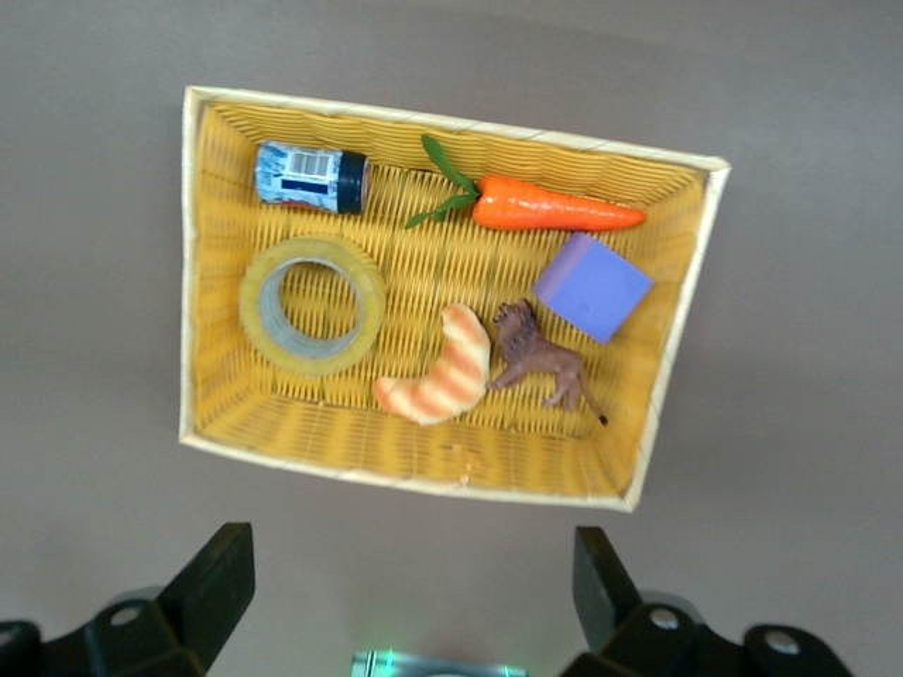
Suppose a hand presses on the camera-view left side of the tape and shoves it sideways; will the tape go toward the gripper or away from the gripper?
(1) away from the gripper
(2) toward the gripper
(2) toward the gripper
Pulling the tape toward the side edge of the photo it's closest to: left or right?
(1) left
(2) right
(1) left
